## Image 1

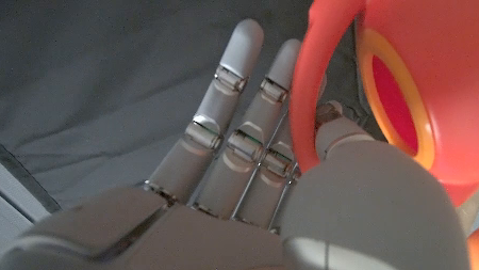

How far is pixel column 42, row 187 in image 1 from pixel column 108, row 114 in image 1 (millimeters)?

259 millimeters

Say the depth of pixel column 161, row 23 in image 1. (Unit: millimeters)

452 millimeters

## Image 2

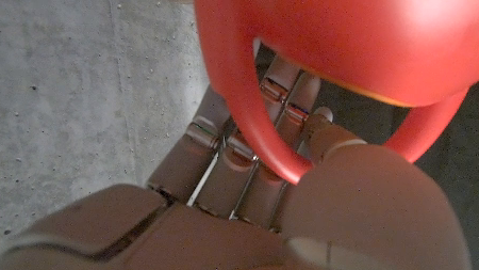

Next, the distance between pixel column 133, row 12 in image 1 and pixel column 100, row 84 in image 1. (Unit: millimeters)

142 millimeters

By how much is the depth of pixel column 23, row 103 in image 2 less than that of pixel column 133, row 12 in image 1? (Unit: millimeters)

128 millimeters

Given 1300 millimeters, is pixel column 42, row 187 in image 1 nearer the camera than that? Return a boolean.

true

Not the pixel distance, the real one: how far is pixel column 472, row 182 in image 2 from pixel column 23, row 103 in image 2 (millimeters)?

668 millimeters

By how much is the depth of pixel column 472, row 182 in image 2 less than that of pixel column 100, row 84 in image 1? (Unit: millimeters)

143 millimeters

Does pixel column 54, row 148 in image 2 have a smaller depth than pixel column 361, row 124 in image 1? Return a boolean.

true

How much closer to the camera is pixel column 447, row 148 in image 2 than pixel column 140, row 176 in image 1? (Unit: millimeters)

224 millimeters

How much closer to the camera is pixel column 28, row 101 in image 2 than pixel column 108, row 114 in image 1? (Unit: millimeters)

204 millimeters

